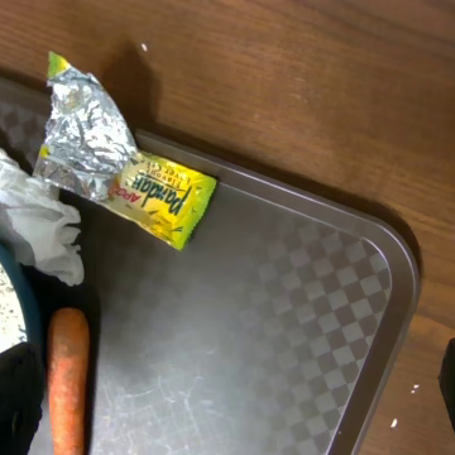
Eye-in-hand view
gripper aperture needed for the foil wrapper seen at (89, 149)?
6.1 centimetres

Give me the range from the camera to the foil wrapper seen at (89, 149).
29.0 centimetres

